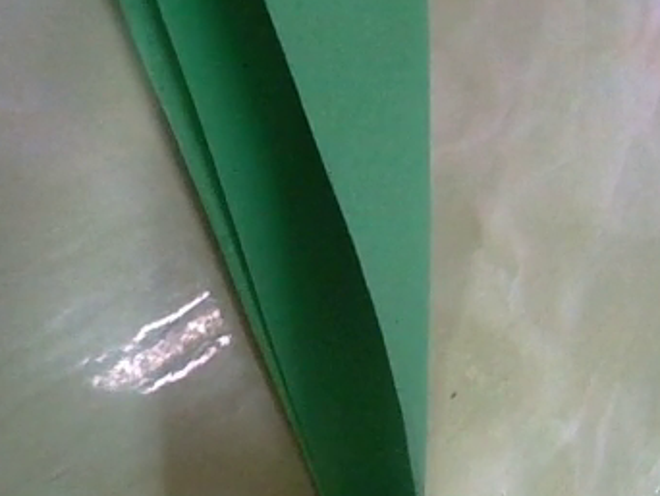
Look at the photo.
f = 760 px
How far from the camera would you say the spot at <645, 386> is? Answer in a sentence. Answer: It's about 14.7 centimeters away.
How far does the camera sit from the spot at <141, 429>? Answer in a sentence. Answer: I'd estimate 7.2 centimeters.
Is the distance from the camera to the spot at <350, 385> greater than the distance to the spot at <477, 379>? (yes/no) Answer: No
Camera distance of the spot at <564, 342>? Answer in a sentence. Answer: Its depth is about 12.2 centimeters.
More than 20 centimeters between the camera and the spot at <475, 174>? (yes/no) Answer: No
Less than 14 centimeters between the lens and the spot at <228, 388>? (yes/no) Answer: Yes
